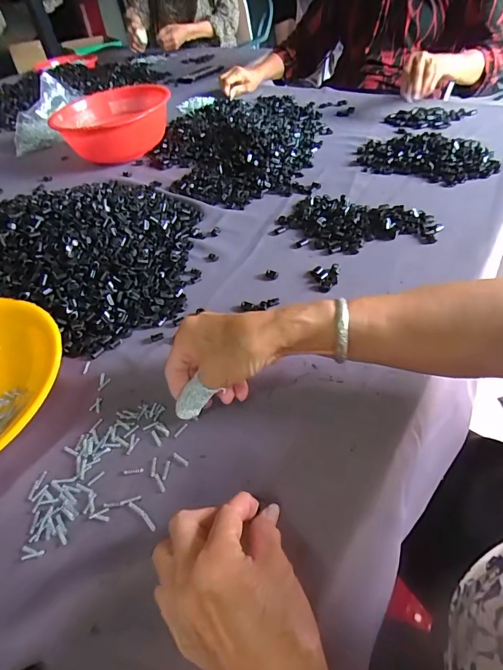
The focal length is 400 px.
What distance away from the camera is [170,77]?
1.310 meters

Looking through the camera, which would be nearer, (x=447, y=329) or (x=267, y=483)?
(x=447, y=329)

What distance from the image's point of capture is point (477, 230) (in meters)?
0.535

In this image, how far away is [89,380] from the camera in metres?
0.411

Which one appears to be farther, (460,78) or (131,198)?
(460,78)

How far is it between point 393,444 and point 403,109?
0.796 meters

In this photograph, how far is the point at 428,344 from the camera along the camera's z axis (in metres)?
0.300

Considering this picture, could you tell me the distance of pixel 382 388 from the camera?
1.241 feet

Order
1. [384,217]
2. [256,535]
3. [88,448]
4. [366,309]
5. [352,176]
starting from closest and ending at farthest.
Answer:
1. [256,535]
2. [366,309]
3. [88,448]
4. [384,217]
5. [352,176]

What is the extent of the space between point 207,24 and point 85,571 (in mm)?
1770

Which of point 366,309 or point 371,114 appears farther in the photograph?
point 371,114

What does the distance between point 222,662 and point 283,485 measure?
12.8cm

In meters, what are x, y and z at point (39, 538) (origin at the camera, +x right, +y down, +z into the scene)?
(-0.162, 0.156, 0.306)

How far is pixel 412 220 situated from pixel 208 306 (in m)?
0.312

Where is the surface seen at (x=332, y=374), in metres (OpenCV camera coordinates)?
(0.079, 0.038, 0.388)

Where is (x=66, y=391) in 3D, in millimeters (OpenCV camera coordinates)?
(-185, 57, 400)

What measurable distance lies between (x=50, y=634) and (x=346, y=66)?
4.106 feet

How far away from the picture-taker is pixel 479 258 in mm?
498

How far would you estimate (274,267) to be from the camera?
1.690 ft

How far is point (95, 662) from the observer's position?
0.251m

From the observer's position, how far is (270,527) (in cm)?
28.0

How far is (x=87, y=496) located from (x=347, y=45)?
46.00 inches

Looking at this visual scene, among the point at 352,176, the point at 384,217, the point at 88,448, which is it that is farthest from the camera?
the point at 352,176
